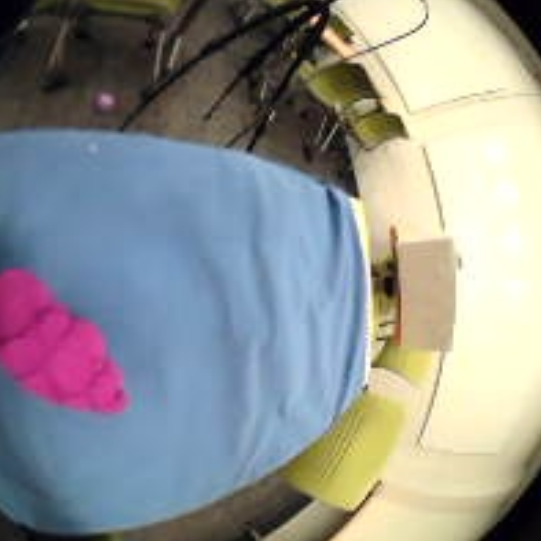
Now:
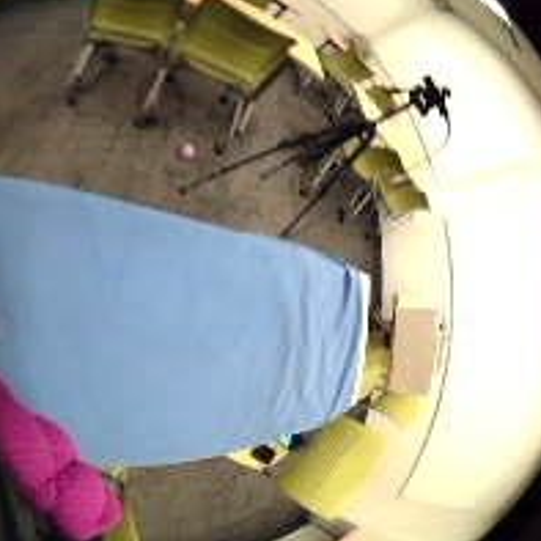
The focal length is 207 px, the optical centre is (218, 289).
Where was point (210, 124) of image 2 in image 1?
[132, 71]
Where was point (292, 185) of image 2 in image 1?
[241, 121]
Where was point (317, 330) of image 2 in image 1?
[297, 294]
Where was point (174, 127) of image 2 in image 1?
[89, 83]
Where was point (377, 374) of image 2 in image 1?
[378, 323]
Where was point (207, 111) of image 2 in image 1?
[128, 59]
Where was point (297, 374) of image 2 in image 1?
[272, 383]
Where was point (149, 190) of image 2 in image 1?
hidden
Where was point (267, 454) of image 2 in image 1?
hidden
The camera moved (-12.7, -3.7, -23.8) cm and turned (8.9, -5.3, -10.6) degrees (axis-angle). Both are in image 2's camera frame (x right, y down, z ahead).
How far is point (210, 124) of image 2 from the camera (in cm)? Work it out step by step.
In image 1: (132, 71)
Lens distortion: too large to triangulate
Depth by eye ≈ 124.4 cm
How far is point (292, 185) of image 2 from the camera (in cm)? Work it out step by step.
In image 1: (241, 121)
Lens distortion: too large to triangulate
Depth by eye ≈ 156.7 cm
